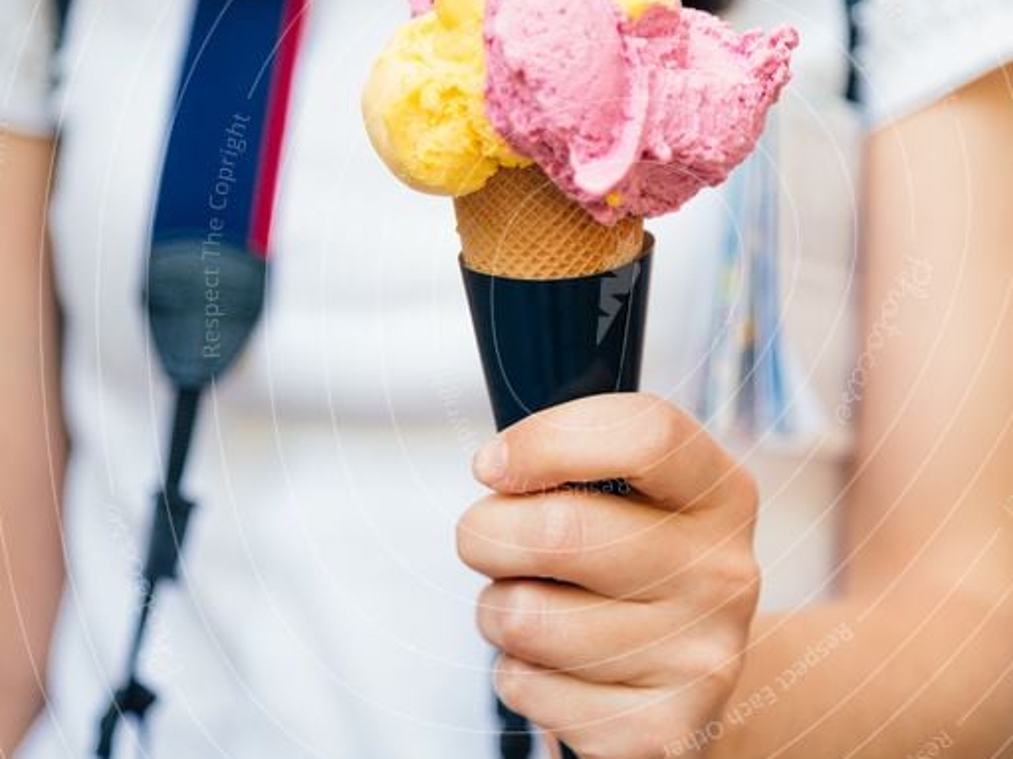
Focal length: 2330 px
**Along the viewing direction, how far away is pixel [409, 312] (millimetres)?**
588 millimetres

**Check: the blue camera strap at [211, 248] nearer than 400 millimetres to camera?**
no

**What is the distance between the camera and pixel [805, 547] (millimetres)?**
602 millimetres

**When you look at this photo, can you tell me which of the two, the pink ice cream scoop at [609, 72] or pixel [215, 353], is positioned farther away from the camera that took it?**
pixel [215, 353]

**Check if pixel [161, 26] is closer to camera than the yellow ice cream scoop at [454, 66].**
no

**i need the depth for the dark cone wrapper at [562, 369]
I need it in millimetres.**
533 millimetres

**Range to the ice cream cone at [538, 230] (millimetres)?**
518 millimetres

